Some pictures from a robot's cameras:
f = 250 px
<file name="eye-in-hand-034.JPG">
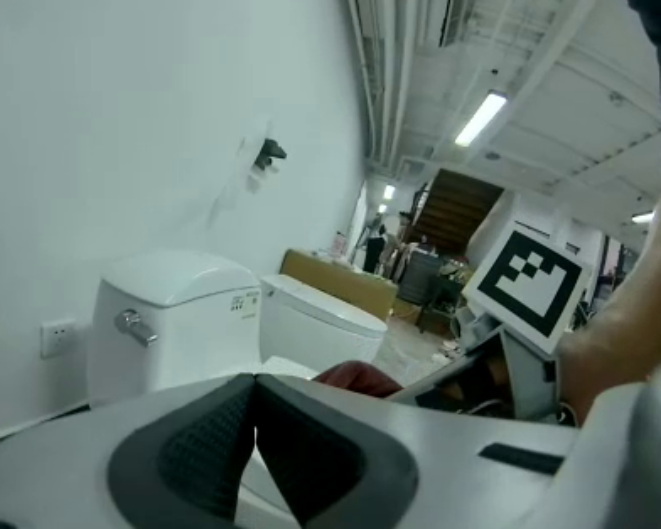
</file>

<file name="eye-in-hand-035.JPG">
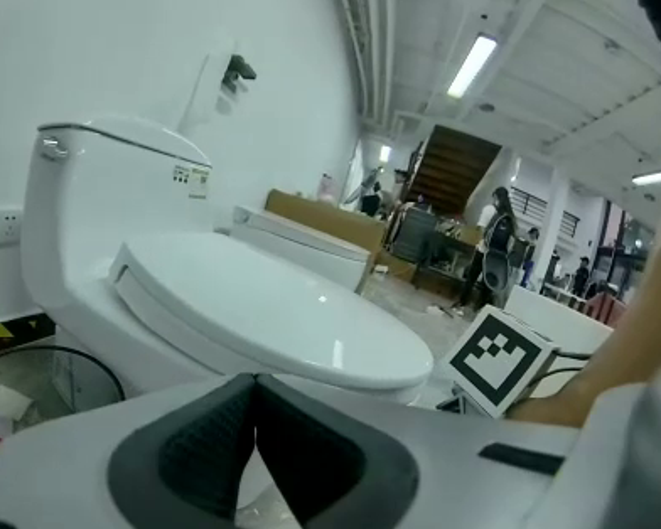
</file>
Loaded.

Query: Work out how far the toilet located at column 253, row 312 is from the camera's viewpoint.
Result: 25.9cm, roughly.
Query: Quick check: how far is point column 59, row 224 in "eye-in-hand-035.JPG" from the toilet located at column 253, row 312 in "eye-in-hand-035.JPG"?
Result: 30.9cm
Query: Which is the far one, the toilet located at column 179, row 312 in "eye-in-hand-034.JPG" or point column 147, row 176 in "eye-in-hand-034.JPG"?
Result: Farther: point column 147, row 176 in "eye-in-hand-034.JPG"
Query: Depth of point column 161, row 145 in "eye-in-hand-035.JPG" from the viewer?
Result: Maybe 39.7cm.
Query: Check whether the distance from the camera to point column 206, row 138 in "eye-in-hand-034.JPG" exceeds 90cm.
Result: no
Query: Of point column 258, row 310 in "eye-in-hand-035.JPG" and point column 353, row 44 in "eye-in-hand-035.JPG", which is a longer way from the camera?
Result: Point column 353, row 44 in "eye-in-hand-035.JPG".
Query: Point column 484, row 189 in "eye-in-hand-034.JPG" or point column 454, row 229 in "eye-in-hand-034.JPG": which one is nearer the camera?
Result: I'd say point column 484, row 189 in "eye-in-hand-034.JPG".
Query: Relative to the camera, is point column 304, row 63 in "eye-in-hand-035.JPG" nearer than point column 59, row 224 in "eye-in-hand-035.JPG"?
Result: no
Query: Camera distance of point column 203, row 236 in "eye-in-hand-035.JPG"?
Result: Roughly 45.1cm.
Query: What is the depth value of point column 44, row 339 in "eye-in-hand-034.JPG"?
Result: It's roughly 33.0cm from the lens.
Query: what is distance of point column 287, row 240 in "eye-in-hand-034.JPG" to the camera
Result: The camera is 180.9cm from point column 287, row 240 in "eye-in-hand-034.JPG".
